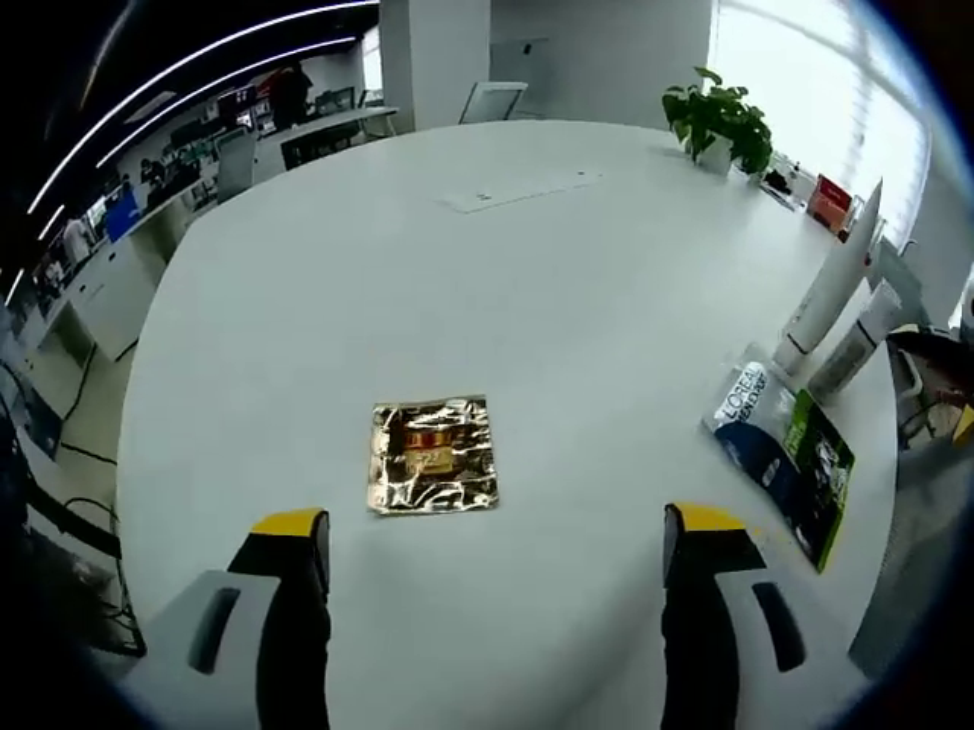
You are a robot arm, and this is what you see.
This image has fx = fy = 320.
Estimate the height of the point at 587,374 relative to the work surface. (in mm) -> 0 millimetres
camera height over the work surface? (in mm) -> 155 millimetres
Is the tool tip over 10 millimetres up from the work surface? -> Yep
